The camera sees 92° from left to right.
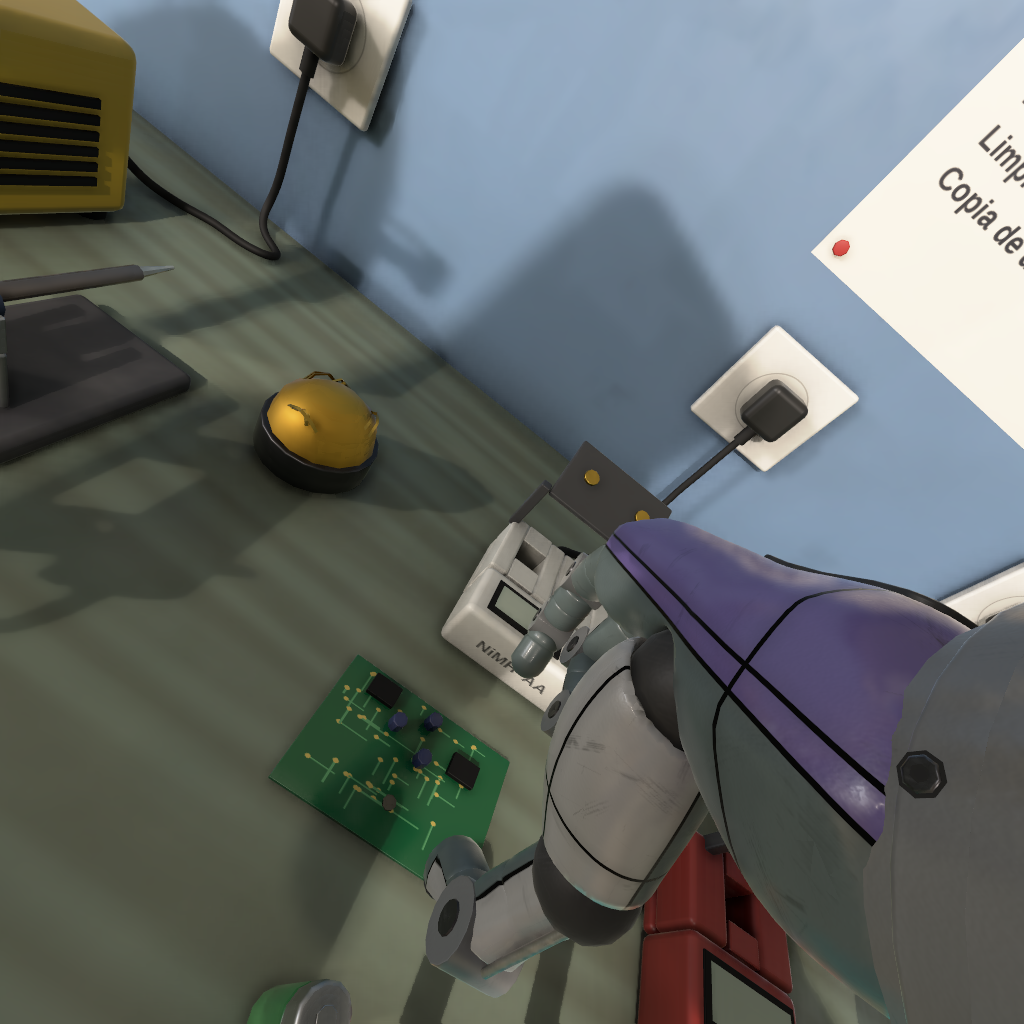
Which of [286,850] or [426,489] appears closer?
[286,850]

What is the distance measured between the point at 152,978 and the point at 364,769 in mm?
79

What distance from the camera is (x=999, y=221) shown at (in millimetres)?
299

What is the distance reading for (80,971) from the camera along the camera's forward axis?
13.2 cm

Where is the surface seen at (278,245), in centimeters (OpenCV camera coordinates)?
(-19.5, -22.3, 41.2)

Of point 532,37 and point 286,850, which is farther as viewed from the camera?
point 532,37

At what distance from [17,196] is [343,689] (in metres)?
0.310

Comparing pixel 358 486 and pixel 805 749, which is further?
pixel 358 486

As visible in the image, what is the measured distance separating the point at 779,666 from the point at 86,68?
394 mm

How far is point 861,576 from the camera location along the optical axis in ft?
1.453

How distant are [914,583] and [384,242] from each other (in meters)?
0.544

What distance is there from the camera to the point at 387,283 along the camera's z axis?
0.432 metres

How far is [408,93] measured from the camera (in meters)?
0.354

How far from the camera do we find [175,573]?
20.7 centimetres

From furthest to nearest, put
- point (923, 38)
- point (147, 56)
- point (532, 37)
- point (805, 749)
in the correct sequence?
point (147, 56) > point (532, 37) > point (923, 38) > point (805, 749)

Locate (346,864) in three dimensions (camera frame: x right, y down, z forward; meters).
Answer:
(-0.060, 0.128, 0.179)

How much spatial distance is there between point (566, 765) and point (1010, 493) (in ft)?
1.537

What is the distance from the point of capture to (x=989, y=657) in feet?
0.150

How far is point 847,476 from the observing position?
402 mm

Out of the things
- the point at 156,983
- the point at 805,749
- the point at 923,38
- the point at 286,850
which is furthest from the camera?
the point at 923,38

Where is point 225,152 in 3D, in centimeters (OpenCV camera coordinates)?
(-24.1, -30.3, 41.5)

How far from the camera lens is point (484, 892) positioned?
108 millimetres

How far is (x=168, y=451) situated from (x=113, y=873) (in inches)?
6.81
